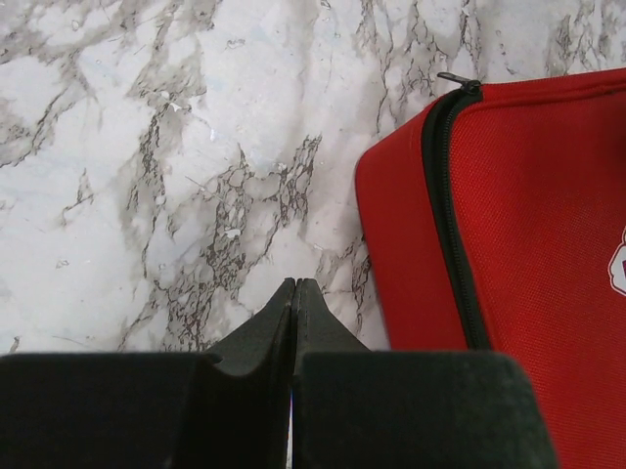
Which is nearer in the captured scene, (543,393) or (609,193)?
(543,393)

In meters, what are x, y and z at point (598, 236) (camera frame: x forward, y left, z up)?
(0.211, -0.157, 0.002)

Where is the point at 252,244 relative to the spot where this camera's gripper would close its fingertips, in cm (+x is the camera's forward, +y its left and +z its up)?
(9.5, 3.3, 1.5)

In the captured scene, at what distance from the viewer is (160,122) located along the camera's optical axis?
23.3 cm

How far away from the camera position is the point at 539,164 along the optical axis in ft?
0.679

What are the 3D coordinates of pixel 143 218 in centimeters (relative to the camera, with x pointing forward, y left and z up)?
(22.4, 10.2, 1.3)

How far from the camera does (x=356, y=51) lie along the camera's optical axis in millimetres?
286

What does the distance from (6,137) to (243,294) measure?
155 millimetres

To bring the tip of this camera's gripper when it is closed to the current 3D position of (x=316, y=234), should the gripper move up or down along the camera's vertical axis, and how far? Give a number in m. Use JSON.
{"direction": "up", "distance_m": 0.022}

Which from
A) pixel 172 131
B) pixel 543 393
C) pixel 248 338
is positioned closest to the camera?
pixel 248 338

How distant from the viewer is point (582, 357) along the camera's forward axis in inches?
7.69

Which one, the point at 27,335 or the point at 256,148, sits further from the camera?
the point at 256,148

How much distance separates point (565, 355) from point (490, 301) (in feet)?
0.170

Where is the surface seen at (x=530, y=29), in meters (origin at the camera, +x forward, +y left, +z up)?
(0.354, -0.200, 0.196)

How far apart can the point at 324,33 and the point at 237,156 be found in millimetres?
117

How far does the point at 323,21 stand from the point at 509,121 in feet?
0.515

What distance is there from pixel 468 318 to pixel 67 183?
0.225 m

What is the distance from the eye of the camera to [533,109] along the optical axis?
21.4cm

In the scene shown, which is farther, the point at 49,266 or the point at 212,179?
the point at 212,179

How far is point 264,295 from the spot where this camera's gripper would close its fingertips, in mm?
99

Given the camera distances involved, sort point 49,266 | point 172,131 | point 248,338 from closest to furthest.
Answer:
point 248,338 < point 49,266 < point 172,131

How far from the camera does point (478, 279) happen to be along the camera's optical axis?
0.184 metres

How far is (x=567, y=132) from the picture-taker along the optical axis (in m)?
0.219

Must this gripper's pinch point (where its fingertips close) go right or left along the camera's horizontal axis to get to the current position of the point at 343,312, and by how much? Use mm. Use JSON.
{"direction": "right", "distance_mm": 26}

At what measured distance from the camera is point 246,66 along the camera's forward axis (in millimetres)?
256

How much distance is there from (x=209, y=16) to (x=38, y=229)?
6.66 inches

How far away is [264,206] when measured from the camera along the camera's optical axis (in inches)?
9.82
